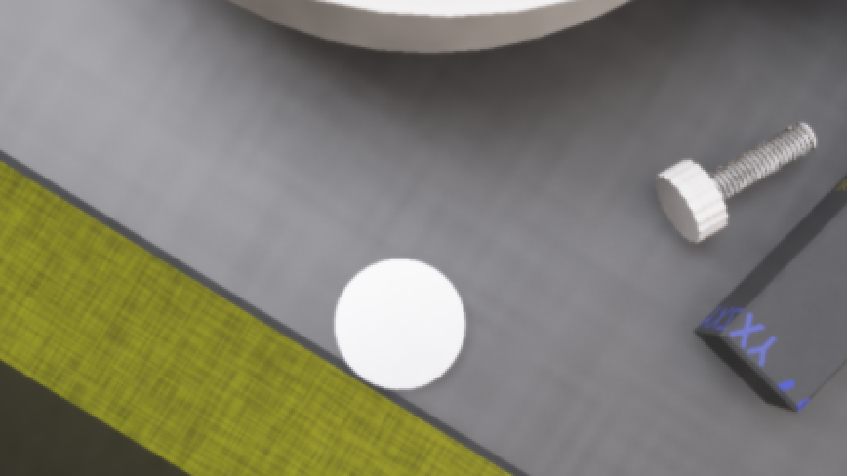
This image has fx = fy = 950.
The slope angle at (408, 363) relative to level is 0 deg.
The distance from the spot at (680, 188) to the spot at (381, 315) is 2.3 in.
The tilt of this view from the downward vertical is 5 deg.
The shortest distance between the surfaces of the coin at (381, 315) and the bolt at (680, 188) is 1.7 in.
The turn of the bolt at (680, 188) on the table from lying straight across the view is 30 deg.
